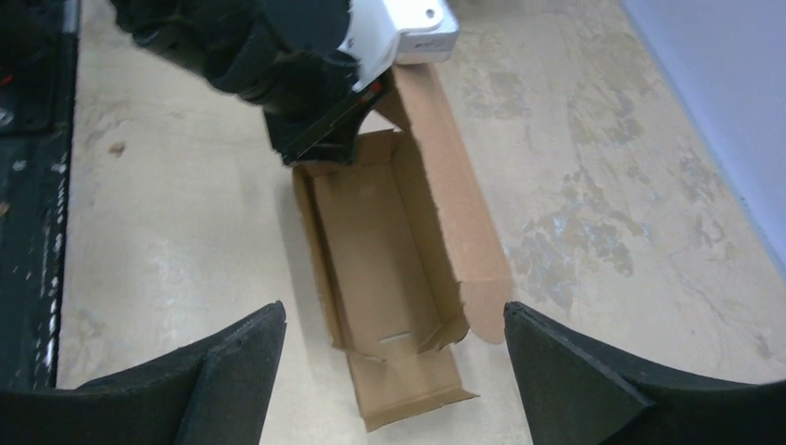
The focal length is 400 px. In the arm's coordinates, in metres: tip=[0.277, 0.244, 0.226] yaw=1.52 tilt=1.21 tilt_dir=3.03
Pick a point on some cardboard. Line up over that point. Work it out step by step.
Cardboard: at (413, 273)
Going straight down, the gripper lands at: (358, 354)
Gap right in the image ≈ 0.049 m
Gap up in the image ≈ 0.075 m
Image right, in the arm's axes = (cos(yaw), sin(yaw)) = (cos(1.52), sin(1.52)) = (0.051, 0.999)
Image up, in the arm's axes = (-sin(yaw), cos(yaw)) = (-0.999, 0.051)
Move = gap right * image right + gap up * image up = 0.049 * (0.051, 0.999) + 0.075 * (-0.999, 0.051) = (-0.072, 0.053) m
Target = tip + move = (0.277, 0.244) + (-0.072, 0.053) = (0.205, 0.297) m
Distance to move = sqrt((-0.072)^2 + 0.053^2) = 0.089 m
Lined up already (within 0.02 m)? 0.089 >= 0.02, so no
